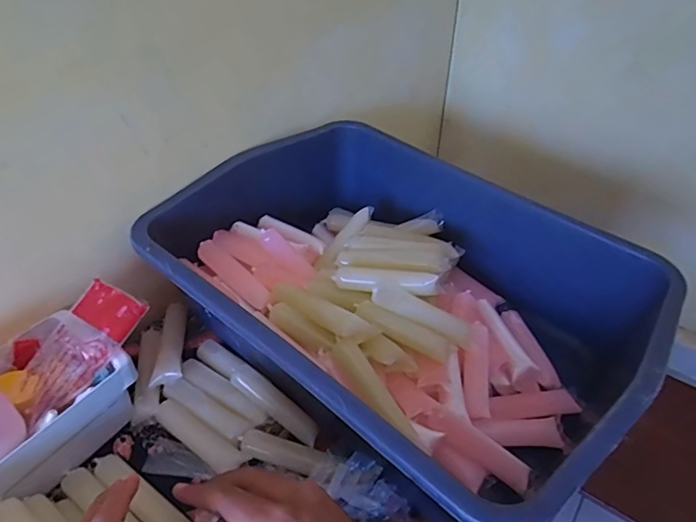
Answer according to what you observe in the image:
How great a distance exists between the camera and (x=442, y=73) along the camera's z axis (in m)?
1.003

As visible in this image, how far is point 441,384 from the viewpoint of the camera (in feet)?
1.687

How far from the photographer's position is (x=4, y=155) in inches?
16.95

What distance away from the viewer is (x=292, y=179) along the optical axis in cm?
69.7

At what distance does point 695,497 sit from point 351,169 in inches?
30.42

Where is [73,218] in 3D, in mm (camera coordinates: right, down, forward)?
(-263, -40, 497)

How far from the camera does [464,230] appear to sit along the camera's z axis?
67.4 cm

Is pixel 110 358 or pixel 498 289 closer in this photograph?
pixel 110 358

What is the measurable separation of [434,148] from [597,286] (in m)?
0.604

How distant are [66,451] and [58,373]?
0.239 feet

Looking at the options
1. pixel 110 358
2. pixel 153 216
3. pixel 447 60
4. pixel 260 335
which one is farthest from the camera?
pixel 447 60

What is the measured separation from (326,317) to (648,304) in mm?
323

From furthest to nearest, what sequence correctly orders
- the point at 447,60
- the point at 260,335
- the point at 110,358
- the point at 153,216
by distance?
the point at 447,60 > the point at 153,216 > the point at 110,358 > the point at 260,335

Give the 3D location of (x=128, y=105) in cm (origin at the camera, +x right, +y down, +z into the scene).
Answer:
(-21.9, -15.5, 51.6)

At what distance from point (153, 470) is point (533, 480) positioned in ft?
1.178

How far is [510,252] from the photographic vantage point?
0.638 meters

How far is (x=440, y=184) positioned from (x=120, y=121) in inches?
14.98

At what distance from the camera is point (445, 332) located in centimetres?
53.4

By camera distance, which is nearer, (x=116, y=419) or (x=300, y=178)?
(x=116, y=419)

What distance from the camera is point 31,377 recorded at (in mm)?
481

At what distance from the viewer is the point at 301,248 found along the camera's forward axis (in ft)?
2.090

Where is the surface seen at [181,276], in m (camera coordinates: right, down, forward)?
(-0.159, 0.015, 0.496)

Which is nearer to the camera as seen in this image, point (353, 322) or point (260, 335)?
point (260, 335)
